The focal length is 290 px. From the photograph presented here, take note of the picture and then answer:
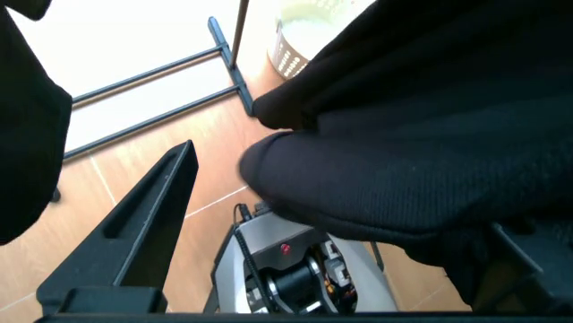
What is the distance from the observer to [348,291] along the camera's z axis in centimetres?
103.1

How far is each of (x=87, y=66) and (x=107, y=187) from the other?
0.434 meters

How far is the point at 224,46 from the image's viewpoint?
1.103 meters

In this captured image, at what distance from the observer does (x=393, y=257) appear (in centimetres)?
124.6

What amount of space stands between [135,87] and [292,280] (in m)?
0.885

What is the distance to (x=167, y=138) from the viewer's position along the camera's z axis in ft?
3.520

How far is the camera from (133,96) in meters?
1.052

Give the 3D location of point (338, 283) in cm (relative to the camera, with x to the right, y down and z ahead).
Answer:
(20.5, 44.1, 105.3)

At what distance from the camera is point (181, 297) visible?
1076mm

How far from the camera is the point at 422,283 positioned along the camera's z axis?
51.04 inches

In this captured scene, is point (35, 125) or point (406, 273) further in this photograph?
point (406, 273)

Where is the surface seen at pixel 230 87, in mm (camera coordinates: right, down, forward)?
(-198, -284, 1113)

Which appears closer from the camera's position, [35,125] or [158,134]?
[35,125]

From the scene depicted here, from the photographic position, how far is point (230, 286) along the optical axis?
3.142ft

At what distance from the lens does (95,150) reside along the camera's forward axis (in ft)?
3.340

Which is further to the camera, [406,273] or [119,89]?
[406,273]

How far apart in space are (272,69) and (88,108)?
686 millimetres

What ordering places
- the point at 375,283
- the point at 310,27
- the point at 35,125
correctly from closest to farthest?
the point at 35,125
the point at 375,283
the point at 310,27

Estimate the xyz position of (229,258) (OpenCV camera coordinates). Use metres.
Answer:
(-0.174, 0.318, 0.961)

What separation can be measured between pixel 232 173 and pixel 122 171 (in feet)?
1.273

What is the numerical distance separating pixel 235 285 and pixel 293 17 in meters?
1.025

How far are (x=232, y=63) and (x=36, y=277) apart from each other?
987mm

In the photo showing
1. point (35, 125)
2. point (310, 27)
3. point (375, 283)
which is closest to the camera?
point (35, 125)
